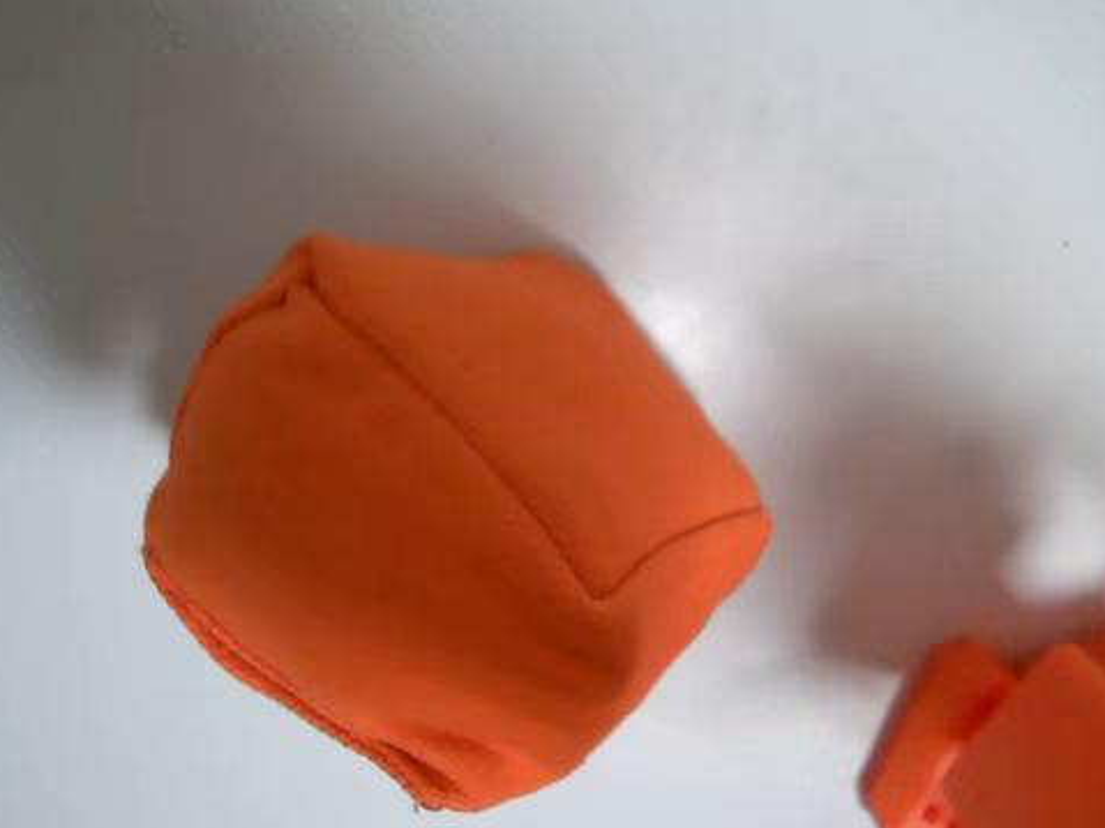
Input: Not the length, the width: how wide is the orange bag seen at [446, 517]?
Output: 7.0 cm
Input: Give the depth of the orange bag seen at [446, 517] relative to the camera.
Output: 8.6 cm
